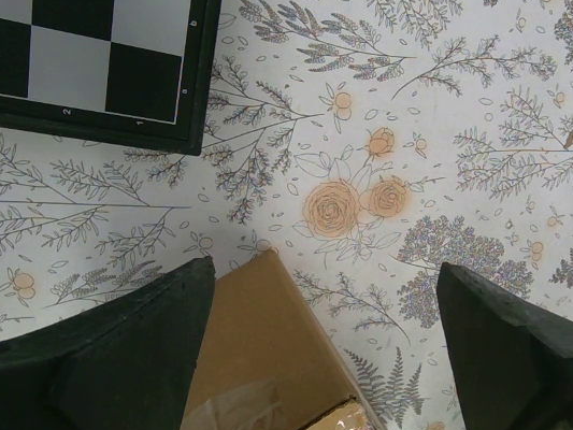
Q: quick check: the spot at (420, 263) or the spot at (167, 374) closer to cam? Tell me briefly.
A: I'd say the spot at (167, 374).
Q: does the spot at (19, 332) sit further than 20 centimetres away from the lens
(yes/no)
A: Yes
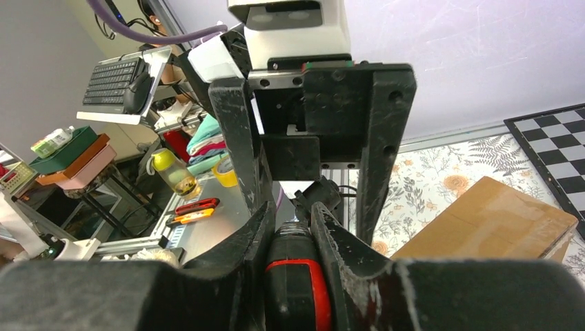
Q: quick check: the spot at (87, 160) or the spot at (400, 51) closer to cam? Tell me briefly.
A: I'd say the spot at (400, 51).
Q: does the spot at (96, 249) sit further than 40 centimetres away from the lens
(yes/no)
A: Yes
